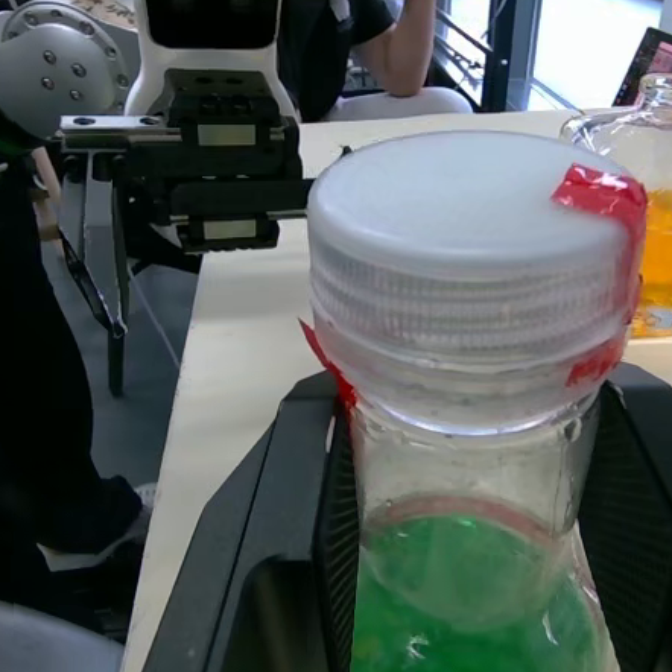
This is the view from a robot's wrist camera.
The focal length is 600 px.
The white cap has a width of 3.3 cm.
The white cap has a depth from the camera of 5.7 cm.
